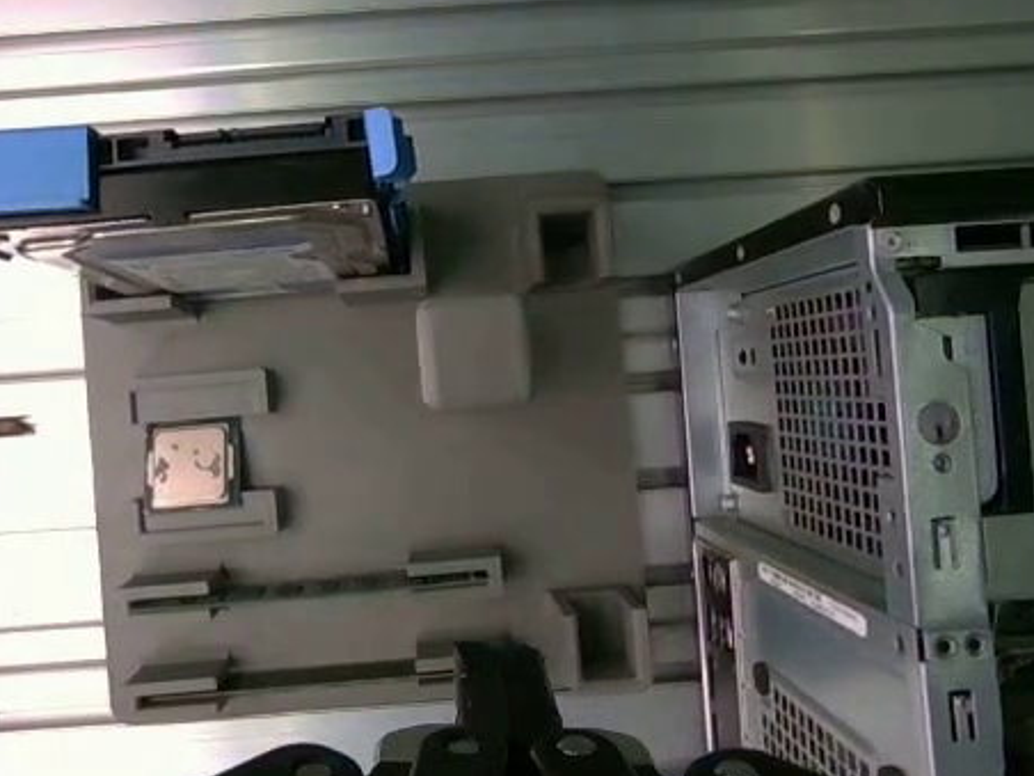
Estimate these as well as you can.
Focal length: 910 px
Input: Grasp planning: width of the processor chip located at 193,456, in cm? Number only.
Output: 3.4
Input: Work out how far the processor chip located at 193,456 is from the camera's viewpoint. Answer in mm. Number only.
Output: 356
